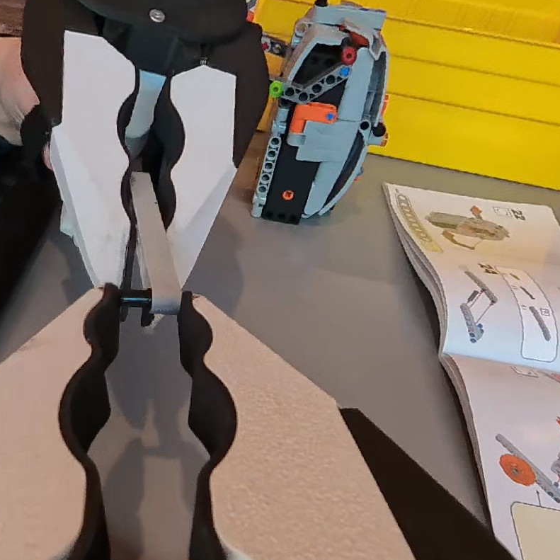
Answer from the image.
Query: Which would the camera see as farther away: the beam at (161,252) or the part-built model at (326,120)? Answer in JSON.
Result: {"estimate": "part-built model"}
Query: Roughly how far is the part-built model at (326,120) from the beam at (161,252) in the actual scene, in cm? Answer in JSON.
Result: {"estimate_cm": 20.5}
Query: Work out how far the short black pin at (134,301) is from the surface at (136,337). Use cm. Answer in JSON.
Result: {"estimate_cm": 13.4}
